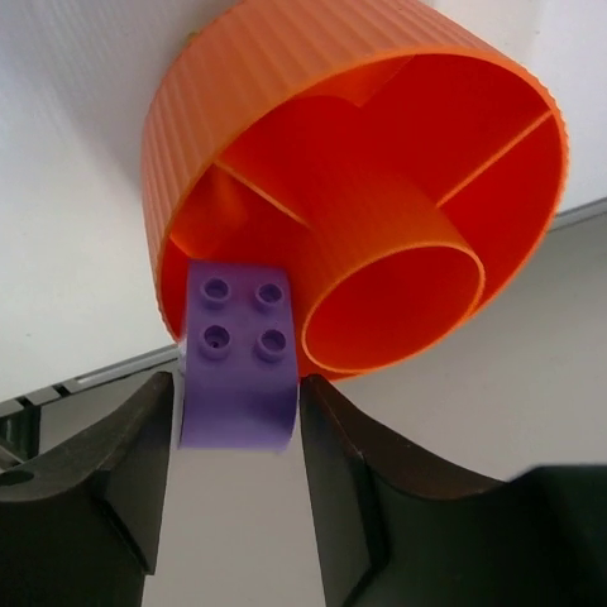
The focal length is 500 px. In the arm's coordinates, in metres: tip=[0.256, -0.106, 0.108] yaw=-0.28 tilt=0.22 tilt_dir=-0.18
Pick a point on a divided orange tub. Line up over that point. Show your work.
Divided orange tub: at (349, 144)
Going straight down, the gripper lands at: (235, 382)
Offset right in the picture ≈ 0.056 m
Offset up in the picture ≈ 0.035 m
Picture right, in the arm's axes = (cos(yaw), sin(yaw)) = (cos(-0.28), sin(-0.28)) = (0.961, -0.276)
Picture up, in the arm's axes = (-sin(yaw), cos(yaw)) = (0.276, 0.961)
Move = offset right · picture right + offset up · picture up = 0.056 · (0.961, -0.276) + 0.035 · (0.276, 0.961) = (0.063, 0.018) m
Target = tip + move = (0.256, -0.106) + (0.063, 0.018) = (0.319, -0.088) m
Length of the move = √(0.063² + 0.018²) = 0.066 m
Already lined up (within 0.02 m)? 0.066 ≥ 0.02, so no
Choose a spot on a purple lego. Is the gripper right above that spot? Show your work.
Purple lego: at (239, 328)
Going straight down, the gripper lands at: (235, 382)
Offset right in the picture ≈ 0.004 m
Offset up in the picture ≈ 0.017 m
Picture right, in the arm's axes = (cos(yaw), sin(yaw)) = (cos(-0.28), sin(-0.28)) = (0.961, -0.276)
Picture up, in the arm's axes = (-sin(yaw), cos(yaw)) = (0.276, 0.961)
Move = offset right · picture right + offset up · picture up = 0.004 · (0.961, -0.276) + 0.017 · (0.276, 0.961) = (0.009, 0.015) m
Target = tip + move = (0.256, -0.106) + (0.009, 0.015) = (0.265, -0.091) m
Length of the move = √(0.009² + 0.015²) = 0.017 m
Lined up (within 0.02 m)? 0.017 < 0.02, so yes
